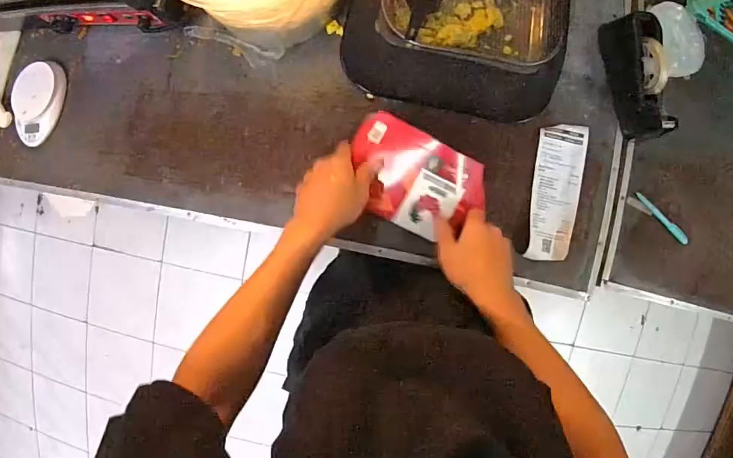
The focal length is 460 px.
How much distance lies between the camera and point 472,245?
0.535 metres

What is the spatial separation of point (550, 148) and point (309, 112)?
0.370 m

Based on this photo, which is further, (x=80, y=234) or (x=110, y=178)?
(x=80, y=234)

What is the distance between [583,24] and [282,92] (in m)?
0.504

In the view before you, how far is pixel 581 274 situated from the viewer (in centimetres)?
66.8

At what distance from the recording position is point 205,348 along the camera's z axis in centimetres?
40.0

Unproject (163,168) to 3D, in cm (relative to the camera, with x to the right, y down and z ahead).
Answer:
(-31.1, -9.9, 65.6)

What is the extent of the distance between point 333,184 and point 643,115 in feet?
1.762

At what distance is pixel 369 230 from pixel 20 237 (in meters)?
1.462

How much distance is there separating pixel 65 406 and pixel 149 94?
4.773ft

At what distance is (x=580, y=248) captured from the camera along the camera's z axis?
26.40 inches

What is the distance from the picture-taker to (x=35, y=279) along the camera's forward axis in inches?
54.07

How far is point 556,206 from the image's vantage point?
0.667 m

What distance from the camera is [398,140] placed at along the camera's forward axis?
580 millimetres

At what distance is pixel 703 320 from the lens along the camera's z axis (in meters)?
1.433

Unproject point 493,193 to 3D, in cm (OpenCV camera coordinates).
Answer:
(19.0, -5.6, 66.9)

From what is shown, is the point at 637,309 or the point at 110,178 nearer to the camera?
the point at 110,178

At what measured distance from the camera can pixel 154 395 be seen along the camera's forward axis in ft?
1.177

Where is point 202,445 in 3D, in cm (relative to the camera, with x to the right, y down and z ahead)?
(-13.0, 17.0, 31.7)

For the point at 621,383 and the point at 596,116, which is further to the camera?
the point at 621,383

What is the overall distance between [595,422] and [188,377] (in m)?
0.408
